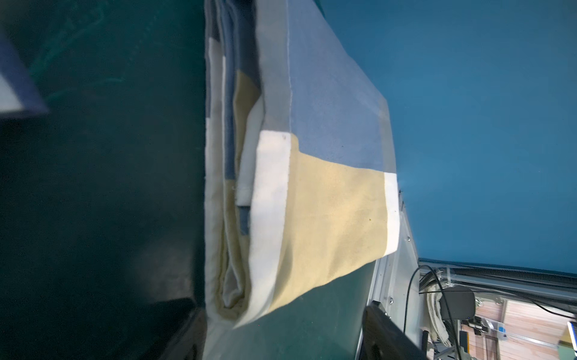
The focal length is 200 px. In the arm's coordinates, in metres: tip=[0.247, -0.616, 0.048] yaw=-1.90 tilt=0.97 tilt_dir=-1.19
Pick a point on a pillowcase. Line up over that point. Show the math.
Pillowcase: at (328, 202)
Where the gripper would land: (275, 294)
Error right in the picture ≈ 0.056 m
Error up in the picture ≈ 0.042 m
Picture right, in the arm's axes = (cos(yaw), sin(yaw)) = (cos(-1.90), sin(-1.90)) = (-0.323, -0.946)
Picture up, in the arm's axes = (-sin(yaw), cos(yaw)) = (0.946, -0.323)
Move = error right · picture right + error up · picture up = 0.056 · (-0.323, -0.946) + 0.042 · (0.946, -0.323) = (0.022, -0.067) m
New position = tip + move = (0.247, -0.616) + (0.022, -0.067) = (0.269, -0.683) m
Length of the move = √(0.022² + (-0.067)²) = 0.071 m
Lined up already (within 0.02 m)? 0.071 ≥ 0.02, so no
